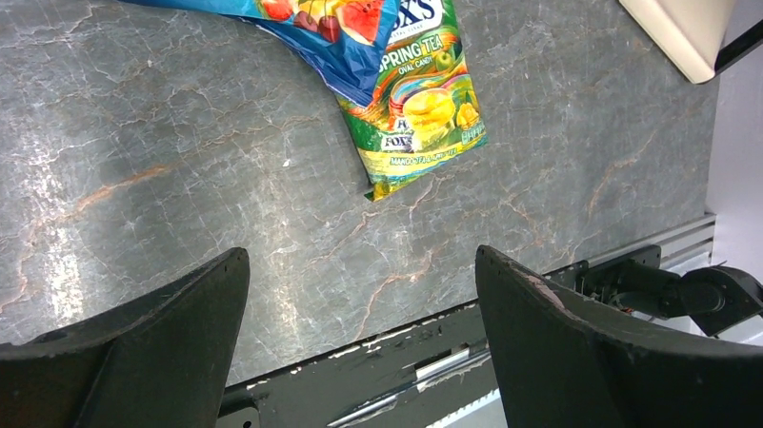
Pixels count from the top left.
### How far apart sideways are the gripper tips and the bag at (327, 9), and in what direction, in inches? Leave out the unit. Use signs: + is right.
-0.8

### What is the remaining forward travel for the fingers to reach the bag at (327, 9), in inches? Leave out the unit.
6.9

